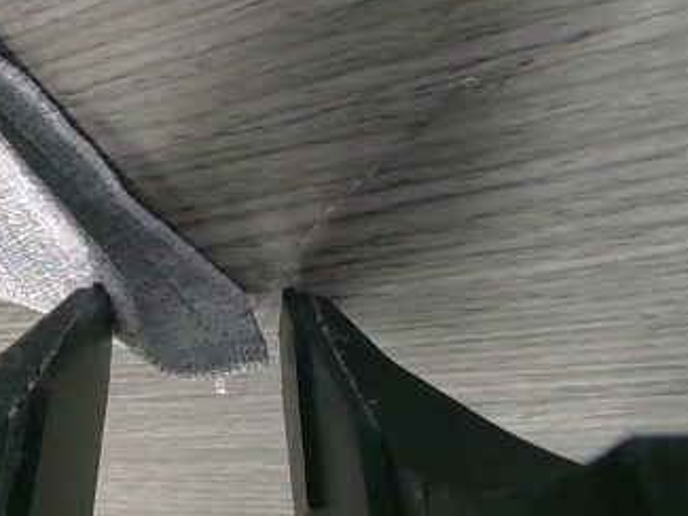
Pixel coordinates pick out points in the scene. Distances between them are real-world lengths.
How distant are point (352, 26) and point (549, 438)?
8.6 cm

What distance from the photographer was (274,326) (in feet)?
0.52

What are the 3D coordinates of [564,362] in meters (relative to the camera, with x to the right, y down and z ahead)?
(0.036, 0.017, 0.148)

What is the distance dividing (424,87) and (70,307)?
6.3cm

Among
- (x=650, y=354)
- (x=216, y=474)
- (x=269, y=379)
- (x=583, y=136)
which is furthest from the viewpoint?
(x=216, y=474)

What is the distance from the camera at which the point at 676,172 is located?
0.400 feet

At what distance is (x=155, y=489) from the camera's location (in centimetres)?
20.6

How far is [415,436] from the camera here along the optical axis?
0.275 ft

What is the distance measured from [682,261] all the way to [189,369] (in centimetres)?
8.8

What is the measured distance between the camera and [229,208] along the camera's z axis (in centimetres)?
14.4

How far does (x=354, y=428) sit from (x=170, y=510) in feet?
0.46

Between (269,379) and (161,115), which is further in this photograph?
(269,379)

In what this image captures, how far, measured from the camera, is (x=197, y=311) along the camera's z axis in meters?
0.15

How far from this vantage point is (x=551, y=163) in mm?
125

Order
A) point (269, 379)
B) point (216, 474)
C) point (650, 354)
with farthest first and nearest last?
point (216, 474) → point (269, 379) → point (650, 354)

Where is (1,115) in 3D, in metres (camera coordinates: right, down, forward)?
(-0.061, -0.025, 0.139)

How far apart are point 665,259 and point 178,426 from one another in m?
0.11

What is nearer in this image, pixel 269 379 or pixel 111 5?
pixel 111 5

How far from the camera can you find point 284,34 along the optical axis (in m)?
0.12

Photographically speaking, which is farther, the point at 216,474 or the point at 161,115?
the point at 216,474

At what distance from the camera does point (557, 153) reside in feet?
0.41

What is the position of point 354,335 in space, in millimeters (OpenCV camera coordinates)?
(1, 11, 119)

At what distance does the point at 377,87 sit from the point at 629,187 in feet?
0.13
